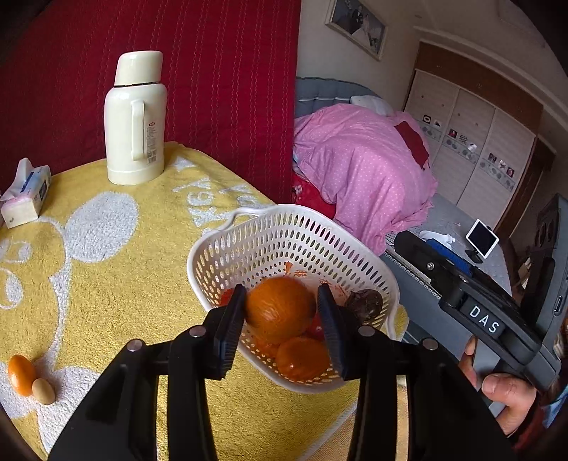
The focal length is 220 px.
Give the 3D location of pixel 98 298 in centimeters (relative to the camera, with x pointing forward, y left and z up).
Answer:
(16.4, 19.6, -6.9)

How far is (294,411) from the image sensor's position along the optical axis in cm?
14.2

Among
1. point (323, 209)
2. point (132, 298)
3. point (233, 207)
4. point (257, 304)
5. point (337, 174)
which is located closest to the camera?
point (257, 304)

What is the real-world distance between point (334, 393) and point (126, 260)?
0.878ft

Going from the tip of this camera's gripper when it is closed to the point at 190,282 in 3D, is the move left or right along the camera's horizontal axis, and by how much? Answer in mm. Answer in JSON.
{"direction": "left", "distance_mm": 64}

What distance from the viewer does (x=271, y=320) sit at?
0.09m

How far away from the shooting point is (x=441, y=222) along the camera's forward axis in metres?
1.35

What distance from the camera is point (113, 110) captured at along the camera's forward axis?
232 millimetres

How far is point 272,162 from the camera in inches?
44.79

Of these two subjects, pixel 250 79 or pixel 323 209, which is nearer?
pixel 250 79

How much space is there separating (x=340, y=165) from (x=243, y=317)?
3.643 ft

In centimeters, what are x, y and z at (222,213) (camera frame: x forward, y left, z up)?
(31.7, 8.9, 3.1)

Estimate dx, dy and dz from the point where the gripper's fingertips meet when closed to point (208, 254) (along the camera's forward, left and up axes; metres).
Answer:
(0.055, 0.064, 0.017)

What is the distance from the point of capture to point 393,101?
2460mm

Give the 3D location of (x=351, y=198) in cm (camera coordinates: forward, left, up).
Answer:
(104.0, -34.9, 18.0)

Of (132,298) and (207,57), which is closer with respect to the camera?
(132,298)

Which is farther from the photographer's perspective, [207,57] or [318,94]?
[318,94]

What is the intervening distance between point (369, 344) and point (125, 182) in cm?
42.5

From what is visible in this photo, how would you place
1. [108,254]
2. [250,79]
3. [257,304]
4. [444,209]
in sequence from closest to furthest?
1. [257,304]
2. [108,254]
3. [250,79]
4. [444,209]

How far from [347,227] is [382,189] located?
10.52 inches

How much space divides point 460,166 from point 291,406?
370.3 cm

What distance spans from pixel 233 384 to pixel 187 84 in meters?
0.98

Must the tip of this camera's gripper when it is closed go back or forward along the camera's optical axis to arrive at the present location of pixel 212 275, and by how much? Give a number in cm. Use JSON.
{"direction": "forward", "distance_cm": 6.5}

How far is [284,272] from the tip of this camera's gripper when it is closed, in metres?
0.13

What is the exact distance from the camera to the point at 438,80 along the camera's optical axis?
2139 mm

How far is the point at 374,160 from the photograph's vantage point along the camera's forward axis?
959mm

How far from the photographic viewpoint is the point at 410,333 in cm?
25.1
